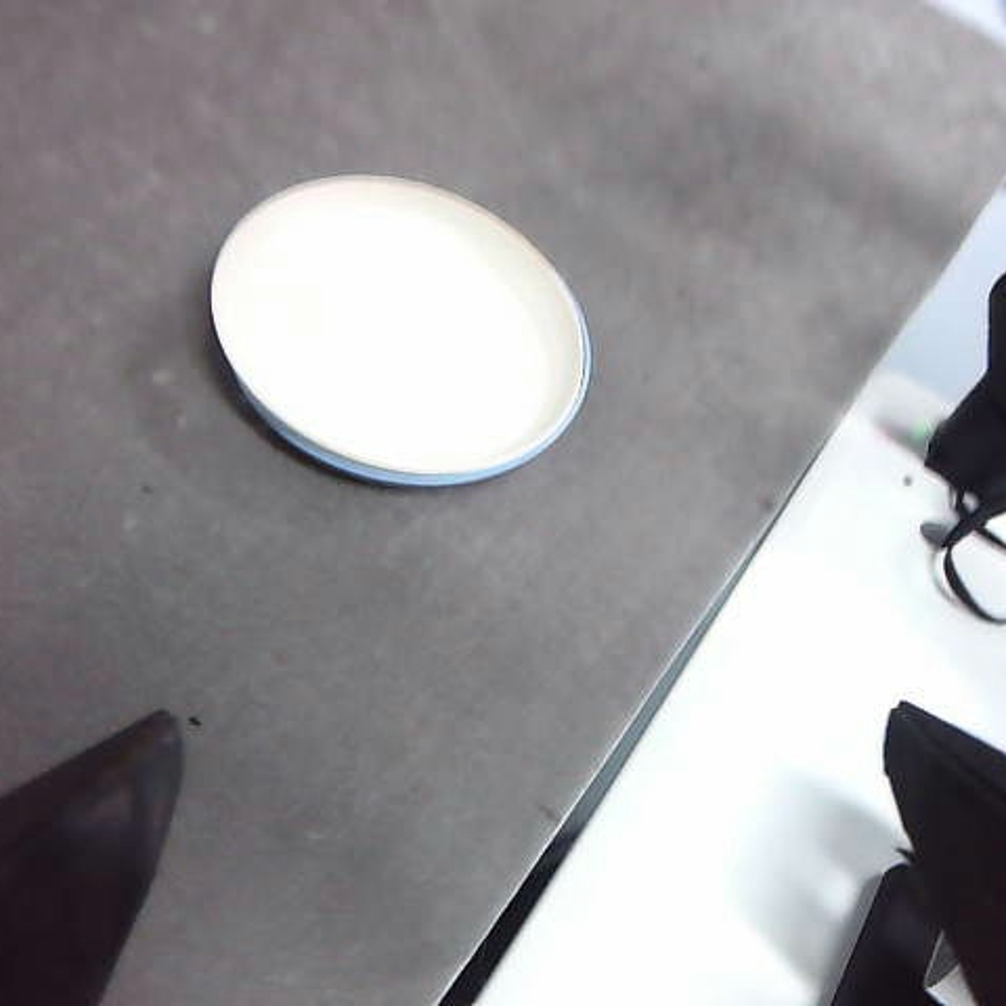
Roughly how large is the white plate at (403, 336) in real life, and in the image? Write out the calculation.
Real size ≈ 20.0 cm
Opposite edges: (216, 330), (583, 330)
Apparent size = 583 - 216 = 367 px
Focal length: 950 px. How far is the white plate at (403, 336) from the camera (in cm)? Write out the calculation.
Depth = focal length * real size / apparent size = 950 * 20.0 / 367 = 51.8 cm
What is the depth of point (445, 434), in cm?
51.1
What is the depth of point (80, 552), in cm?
44.2
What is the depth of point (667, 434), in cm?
55.6
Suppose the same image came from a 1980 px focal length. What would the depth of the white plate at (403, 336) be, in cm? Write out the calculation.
Depth = focal length * real size / apparent size = 1980 * 20.0 / 367 = 107.9 cm
